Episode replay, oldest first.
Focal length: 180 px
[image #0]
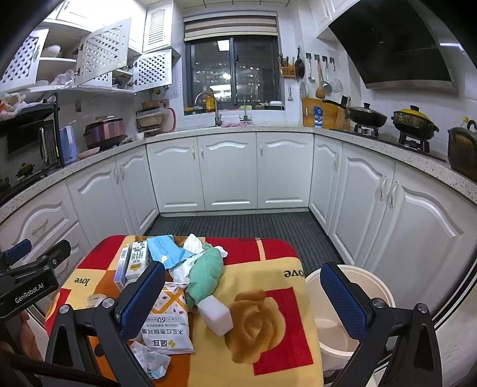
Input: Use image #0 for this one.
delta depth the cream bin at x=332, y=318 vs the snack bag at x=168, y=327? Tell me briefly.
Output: I'd say 8.7 in.
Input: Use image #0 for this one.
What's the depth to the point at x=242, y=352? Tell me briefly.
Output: Roughly 8.3 in.
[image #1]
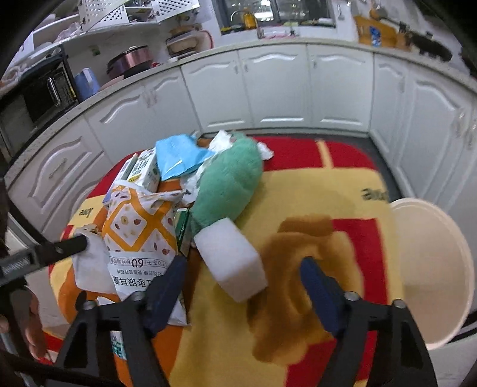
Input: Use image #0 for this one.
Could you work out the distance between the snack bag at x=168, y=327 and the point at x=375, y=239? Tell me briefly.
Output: Roughly 33.0 in.
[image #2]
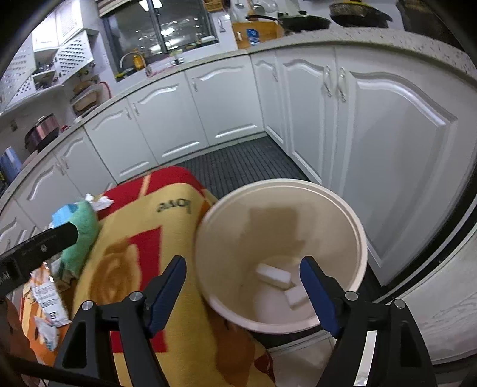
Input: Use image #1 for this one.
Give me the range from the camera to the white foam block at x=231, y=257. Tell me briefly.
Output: Maybe 4.1 in.
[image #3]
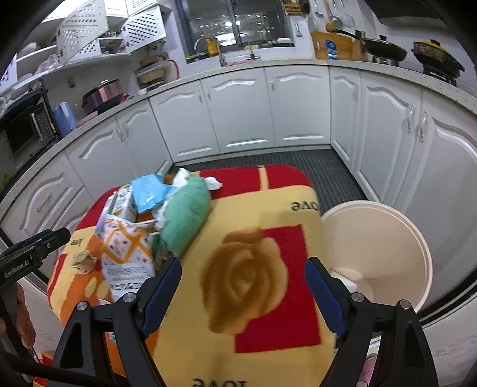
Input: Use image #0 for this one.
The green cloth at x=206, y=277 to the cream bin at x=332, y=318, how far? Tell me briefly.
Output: Estimated: 16.7 in.
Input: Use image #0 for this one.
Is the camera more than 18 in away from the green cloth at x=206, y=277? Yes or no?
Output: No
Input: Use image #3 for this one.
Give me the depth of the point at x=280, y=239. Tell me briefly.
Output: Approximately 9.2 in.
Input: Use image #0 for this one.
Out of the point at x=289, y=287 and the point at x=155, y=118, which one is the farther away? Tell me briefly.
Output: The point at x=155, y=118 is more distant.
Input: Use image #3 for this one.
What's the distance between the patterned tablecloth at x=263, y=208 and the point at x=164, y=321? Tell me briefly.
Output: Just about 8.2 in.
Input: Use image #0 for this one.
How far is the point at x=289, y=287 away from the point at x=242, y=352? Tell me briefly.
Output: That's roughly 6.1 in.
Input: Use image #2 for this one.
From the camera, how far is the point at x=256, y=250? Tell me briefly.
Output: Maybe 17.5 in.
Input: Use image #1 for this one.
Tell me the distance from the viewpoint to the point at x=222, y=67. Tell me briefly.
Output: Somewhere near 39.0 in.
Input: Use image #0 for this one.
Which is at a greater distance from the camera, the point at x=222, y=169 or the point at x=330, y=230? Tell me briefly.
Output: That's the point at x=222, y=169.
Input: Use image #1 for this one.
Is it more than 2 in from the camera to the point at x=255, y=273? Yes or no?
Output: Yes
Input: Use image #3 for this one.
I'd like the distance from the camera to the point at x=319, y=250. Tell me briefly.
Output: Its depth is about 8.4 in.
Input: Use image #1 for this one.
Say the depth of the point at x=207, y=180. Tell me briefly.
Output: Close to 6.9 in.
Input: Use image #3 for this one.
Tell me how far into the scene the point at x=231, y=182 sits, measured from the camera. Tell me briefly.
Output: Around 13.5 in.
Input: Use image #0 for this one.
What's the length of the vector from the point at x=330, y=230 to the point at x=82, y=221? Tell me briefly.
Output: Somewhere around 58.4 in.
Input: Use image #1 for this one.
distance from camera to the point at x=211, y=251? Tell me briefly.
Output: Approximately 4.3 in.
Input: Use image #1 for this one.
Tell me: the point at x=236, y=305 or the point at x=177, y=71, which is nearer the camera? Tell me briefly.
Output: The point at x=236, y=305 is in front.
